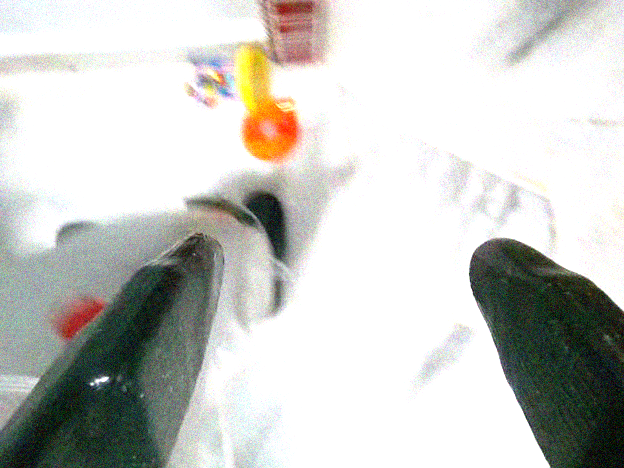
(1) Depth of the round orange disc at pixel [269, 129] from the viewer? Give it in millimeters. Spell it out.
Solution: five hundred eighty-seven millimetres
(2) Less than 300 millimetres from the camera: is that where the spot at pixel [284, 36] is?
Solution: no
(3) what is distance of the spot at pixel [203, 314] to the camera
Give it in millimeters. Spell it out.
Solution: eighty-nine millimetres
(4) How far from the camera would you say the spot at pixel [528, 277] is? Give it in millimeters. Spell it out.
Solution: seventy-six millimetres
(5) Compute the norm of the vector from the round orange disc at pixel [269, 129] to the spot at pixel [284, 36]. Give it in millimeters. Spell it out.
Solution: one hundred thirty-eight millimetres
